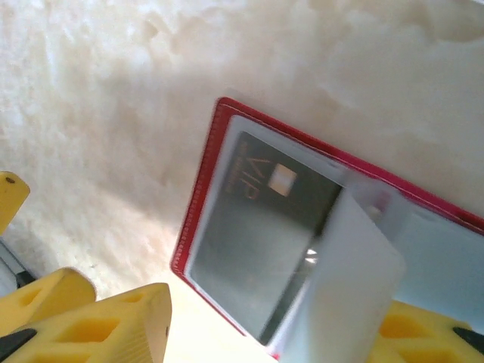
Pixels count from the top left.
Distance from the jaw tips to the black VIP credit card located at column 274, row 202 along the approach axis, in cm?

3.8

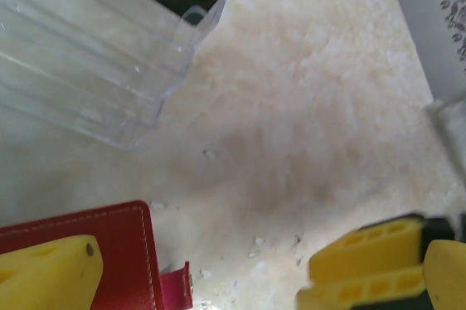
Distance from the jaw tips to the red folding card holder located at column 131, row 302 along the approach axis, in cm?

4.0

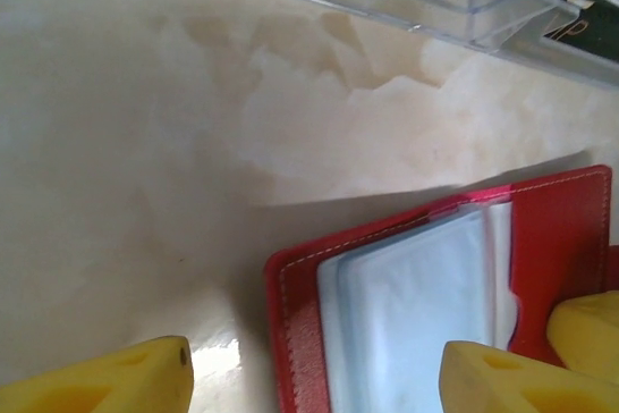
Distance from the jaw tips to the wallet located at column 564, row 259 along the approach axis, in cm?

8.0

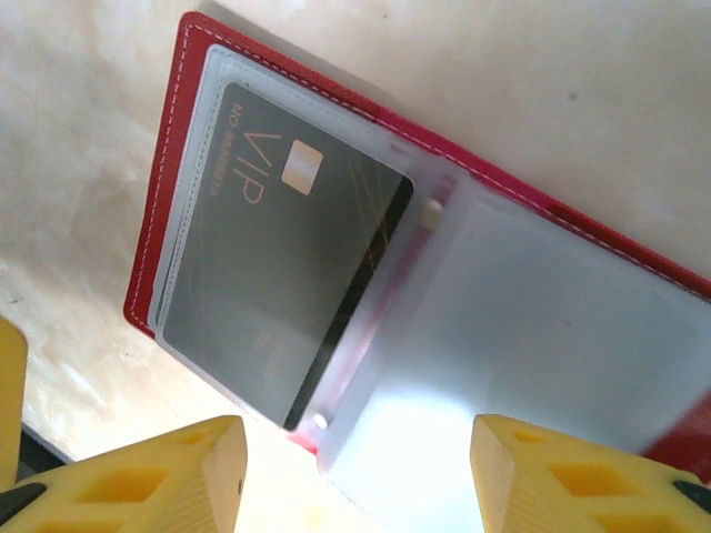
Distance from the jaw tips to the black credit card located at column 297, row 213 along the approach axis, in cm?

3.6

